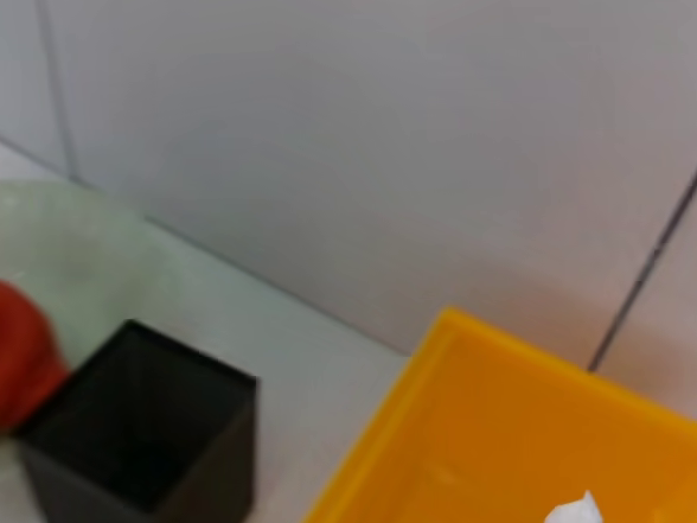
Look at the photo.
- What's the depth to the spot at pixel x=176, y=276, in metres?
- The depth is 0.493 metres.
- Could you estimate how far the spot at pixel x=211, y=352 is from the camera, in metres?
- The spot at pixel x=211, y=352 sits about 0.457 metres away.
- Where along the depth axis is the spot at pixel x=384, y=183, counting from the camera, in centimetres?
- Roughly 39.4 centimetres from the viewpoint.
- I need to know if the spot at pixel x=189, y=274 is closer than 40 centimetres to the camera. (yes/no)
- no
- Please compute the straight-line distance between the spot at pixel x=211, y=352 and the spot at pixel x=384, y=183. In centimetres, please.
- About 16.0 centimetres apart.
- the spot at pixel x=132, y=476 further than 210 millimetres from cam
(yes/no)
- yes
